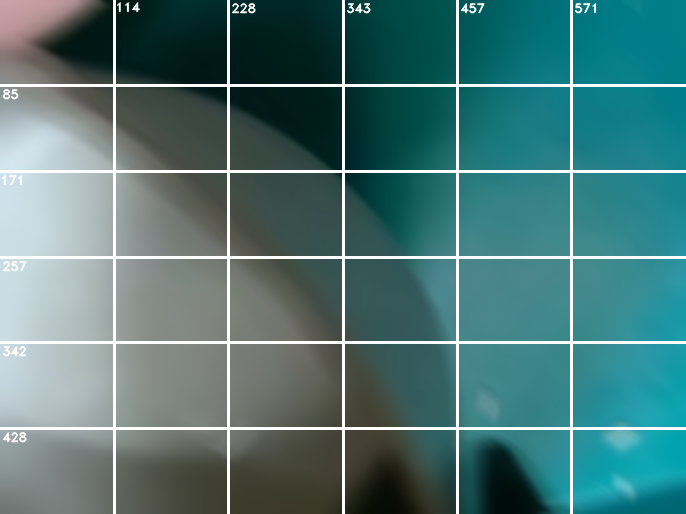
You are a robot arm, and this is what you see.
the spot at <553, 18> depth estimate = 11.7 centimetres
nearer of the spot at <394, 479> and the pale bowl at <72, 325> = the spot at <394, 479>
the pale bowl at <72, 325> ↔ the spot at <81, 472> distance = 2.7 centimetres
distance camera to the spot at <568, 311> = 14.4 centimetres
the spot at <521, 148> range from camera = 12.8 centimetres
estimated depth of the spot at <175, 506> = 13.5 centimetres
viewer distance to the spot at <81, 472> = 14.0 centimetres
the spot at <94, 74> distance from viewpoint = 12.6 centimetres
